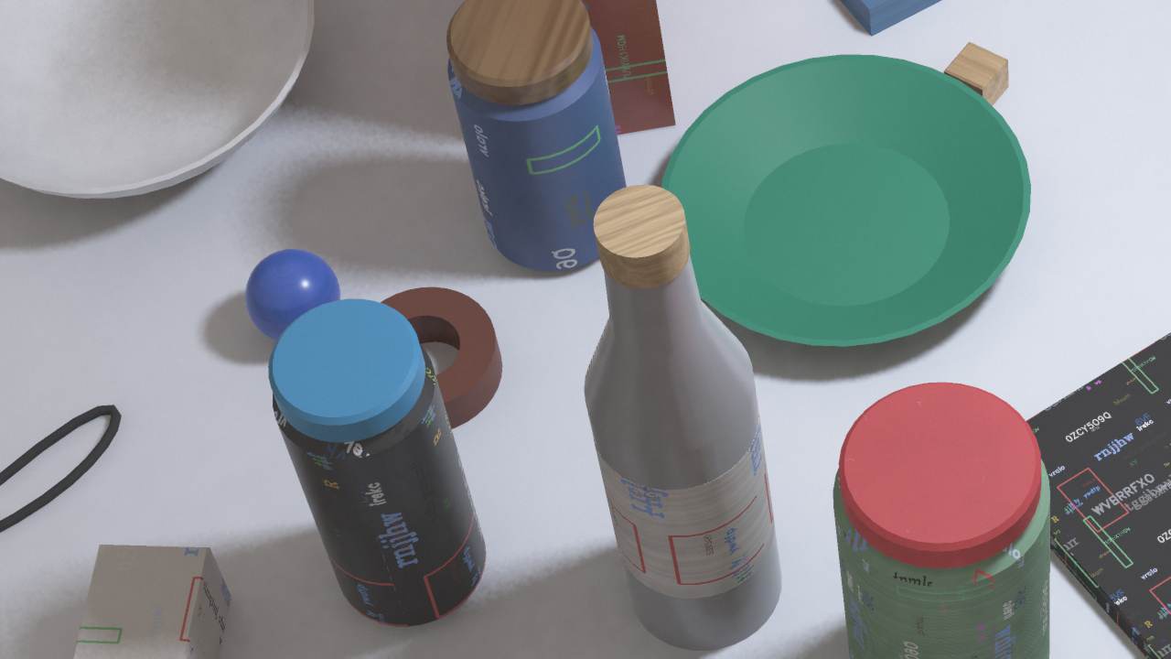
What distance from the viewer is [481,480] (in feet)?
3.832

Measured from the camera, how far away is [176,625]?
3.609ft

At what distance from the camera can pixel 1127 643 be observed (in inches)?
42.83

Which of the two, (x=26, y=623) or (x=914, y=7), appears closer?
(x=26, y=623)

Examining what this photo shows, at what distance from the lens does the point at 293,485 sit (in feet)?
3.866

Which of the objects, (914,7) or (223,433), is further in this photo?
(914,7)

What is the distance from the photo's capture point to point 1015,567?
979 mm

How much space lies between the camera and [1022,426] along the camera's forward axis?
3.227ft

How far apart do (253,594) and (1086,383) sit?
0.343 meters

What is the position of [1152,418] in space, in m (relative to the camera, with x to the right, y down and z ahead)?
(0.222, 0.035, 1.132)

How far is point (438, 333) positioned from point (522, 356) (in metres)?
0.037

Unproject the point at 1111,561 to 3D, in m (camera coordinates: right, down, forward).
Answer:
(0.200, 0.088, 1.097)

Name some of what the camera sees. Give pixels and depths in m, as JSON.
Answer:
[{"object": "bottle", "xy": [678, 437], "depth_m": 0.994}]

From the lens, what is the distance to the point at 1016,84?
1.253 metres

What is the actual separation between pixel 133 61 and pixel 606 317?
0.888ft

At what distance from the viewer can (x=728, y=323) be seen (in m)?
1.198

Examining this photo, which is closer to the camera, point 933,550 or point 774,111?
point 933,550

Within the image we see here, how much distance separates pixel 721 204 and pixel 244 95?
0.230 metres
